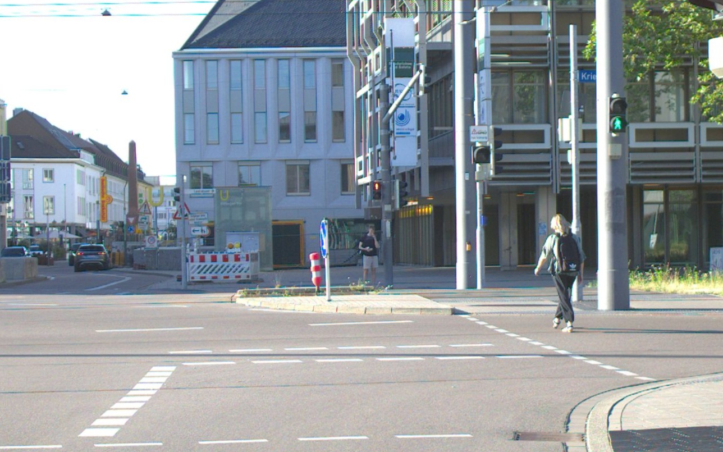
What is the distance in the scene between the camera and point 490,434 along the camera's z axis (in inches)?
540

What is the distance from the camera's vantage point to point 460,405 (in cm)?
1587

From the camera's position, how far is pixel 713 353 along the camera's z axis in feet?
71.7

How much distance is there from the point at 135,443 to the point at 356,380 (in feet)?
17.6

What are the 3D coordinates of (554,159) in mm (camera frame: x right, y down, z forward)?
(6687, -2304, 66622)

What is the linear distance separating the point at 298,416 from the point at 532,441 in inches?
87.3

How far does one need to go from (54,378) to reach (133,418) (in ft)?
14.3

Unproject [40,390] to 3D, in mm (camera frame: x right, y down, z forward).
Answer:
(-2955, 1501, 17690)

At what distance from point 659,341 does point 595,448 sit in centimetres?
1072

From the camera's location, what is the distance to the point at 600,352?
72.2 ft

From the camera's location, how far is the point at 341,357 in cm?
2124

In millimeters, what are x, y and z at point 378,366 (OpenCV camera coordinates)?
(180, 1467, 20172)

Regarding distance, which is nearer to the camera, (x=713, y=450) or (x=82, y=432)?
(x=713, y=450)

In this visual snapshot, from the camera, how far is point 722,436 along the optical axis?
44.1 ft

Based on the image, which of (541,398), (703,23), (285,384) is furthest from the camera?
(703,23)

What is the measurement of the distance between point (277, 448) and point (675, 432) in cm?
300

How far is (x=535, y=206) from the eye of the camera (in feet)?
245

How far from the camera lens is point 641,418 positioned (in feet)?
48.5

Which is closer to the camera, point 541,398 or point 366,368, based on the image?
point 541,398

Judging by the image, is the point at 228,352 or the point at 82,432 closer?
the point at 82,432

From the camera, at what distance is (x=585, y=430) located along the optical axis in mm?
14111

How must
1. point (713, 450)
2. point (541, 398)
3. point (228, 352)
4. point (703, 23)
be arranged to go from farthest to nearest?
point (703, 23), point (228, 352), point (541, 398), point (713, 450)

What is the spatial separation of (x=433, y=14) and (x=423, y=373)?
5111 cm
